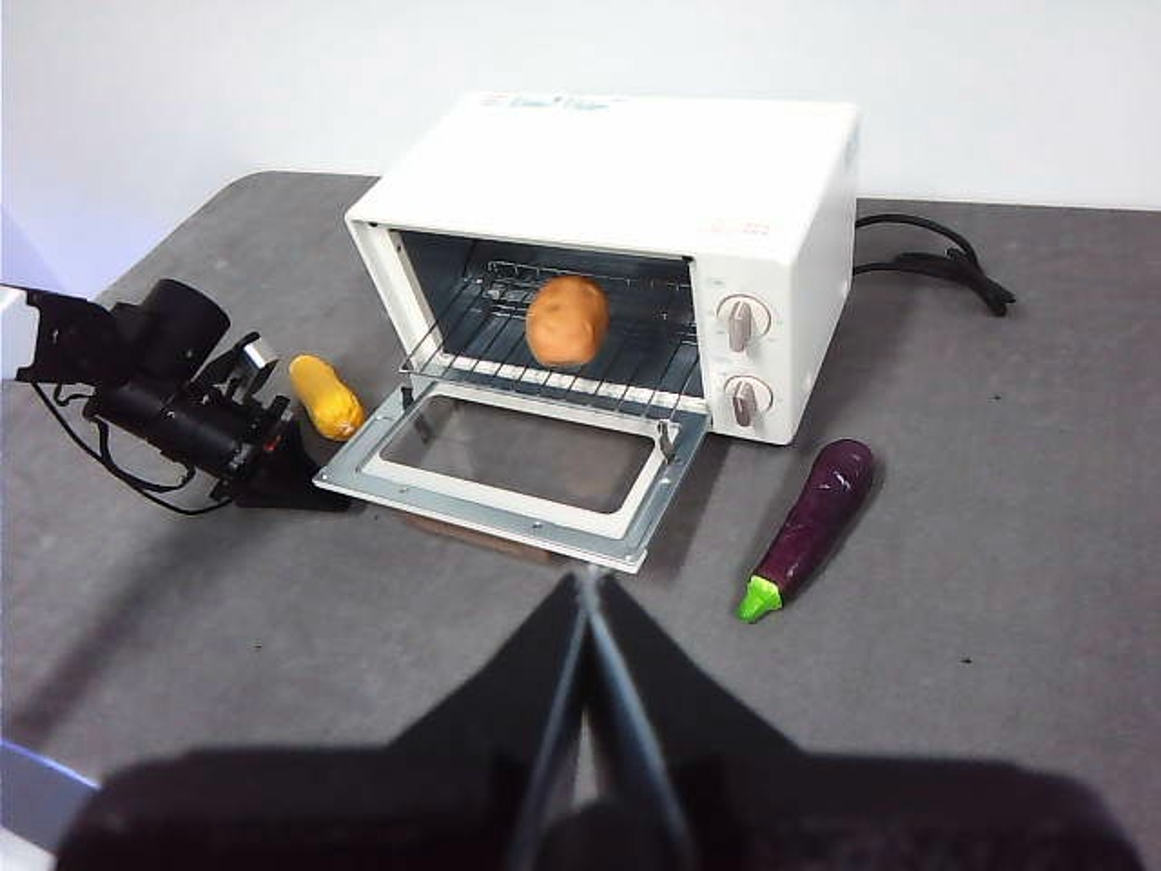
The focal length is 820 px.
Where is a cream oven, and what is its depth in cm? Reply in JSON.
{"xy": [708, 209], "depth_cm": 56.4}
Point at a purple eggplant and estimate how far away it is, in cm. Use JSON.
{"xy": [837, 489], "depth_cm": 59.1}
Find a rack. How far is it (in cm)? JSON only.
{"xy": [643, 372], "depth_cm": 67.9}
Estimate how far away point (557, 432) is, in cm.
73.1
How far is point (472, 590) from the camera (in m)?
0.63
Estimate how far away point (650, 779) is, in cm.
8.1
